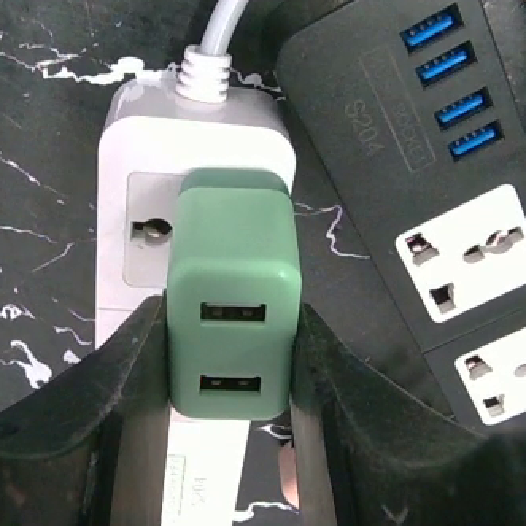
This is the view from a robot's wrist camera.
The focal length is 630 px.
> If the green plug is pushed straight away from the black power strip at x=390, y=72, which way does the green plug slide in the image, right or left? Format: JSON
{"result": "left"}
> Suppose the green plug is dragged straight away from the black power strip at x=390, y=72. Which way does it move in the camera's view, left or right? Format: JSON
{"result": "left"}
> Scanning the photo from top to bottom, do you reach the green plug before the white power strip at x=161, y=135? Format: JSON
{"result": "no"}
